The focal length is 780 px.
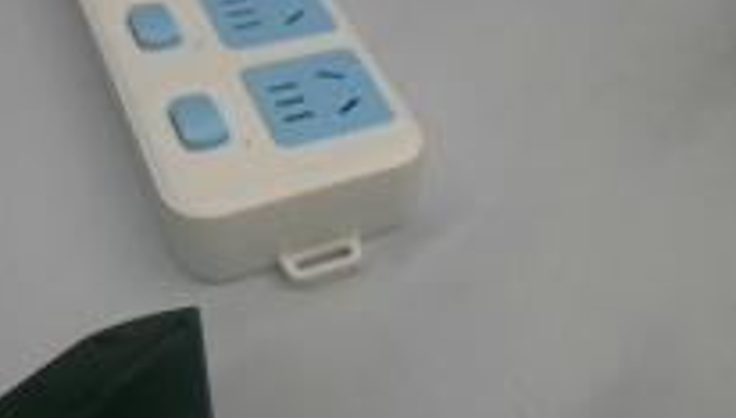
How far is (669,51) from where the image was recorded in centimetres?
29.9

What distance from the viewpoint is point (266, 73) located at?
0.23 m

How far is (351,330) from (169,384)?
0.13 metres

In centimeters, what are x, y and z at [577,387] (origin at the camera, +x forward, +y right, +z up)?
(19.9, 5.6, -4.8)

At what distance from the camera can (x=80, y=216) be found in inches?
9.21

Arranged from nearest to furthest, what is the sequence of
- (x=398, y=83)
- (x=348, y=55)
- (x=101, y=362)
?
(x=101, y=362)
(x=348, y=55)
(x=398, y=83)

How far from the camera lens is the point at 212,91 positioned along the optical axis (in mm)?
227

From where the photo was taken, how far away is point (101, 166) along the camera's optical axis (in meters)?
0.25

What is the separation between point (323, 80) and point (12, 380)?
0.361 ft

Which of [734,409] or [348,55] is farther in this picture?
[348,55]

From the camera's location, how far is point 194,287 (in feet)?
0.72

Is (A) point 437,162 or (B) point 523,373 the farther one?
(A) point 437,162

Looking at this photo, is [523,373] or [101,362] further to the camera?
[523,373]

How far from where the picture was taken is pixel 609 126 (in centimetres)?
26.8

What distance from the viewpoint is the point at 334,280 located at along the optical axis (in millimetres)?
221

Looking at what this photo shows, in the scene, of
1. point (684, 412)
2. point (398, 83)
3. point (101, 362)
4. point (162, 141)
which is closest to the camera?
point (101, 362)

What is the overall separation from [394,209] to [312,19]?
0.221 feet

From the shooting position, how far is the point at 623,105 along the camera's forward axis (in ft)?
0.91

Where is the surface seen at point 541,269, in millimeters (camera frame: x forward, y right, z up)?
(225, 51, -18)

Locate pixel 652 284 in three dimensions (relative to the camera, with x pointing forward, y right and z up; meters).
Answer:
(0.223, 0.085, -0.022)

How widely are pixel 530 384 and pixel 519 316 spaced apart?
22 millimetres
